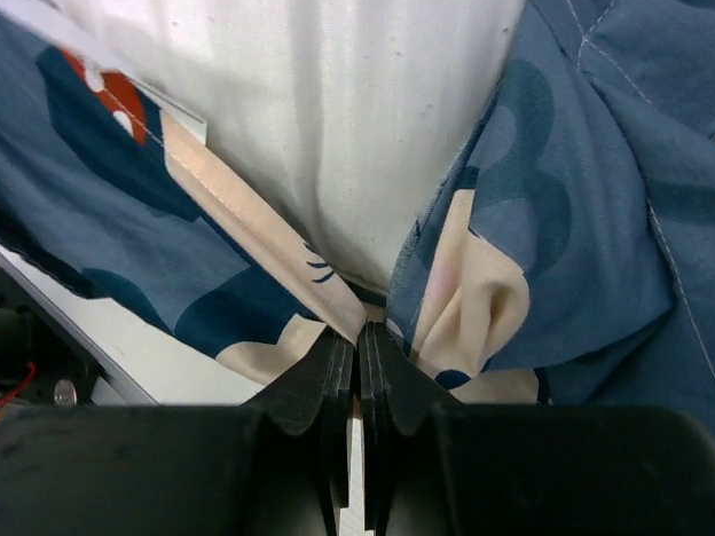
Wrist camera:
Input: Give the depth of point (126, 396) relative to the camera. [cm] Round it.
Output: 32 cm
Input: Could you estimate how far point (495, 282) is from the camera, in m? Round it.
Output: 0.11 m
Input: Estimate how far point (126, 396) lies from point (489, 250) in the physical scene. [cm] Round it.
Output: 32 cm
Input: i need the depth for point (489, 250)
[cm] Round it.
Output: 11 cm
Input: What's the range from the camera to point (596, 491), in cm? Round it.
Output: 3 cm
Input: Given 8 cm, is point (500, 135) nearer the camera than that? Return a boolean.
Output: false
